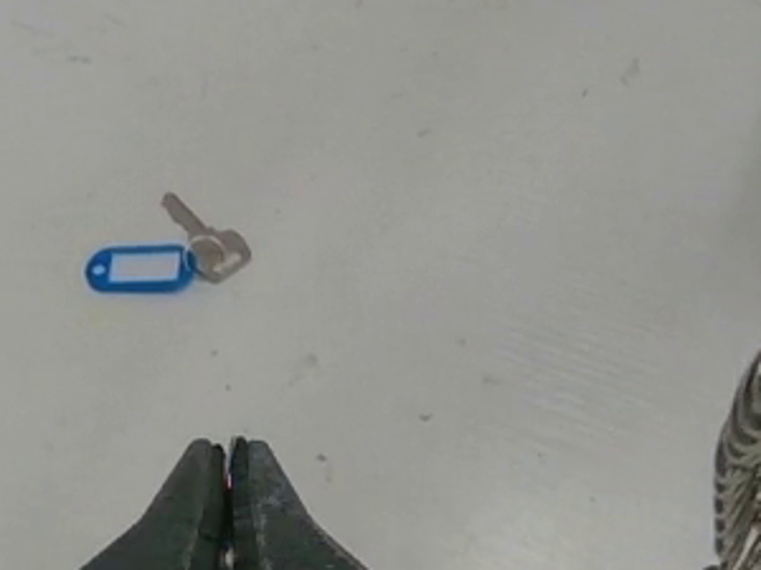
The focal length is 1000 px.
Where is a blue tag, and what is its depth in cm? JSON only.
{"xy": [135, 267], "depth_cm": 42.6}
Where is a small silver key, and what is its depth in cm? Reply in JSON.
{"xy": [219, 249], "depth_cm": 42.7}
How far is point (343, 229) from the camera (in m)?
0.428
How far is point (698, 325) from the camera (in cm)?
38.7
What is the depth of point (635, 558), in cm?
34.6
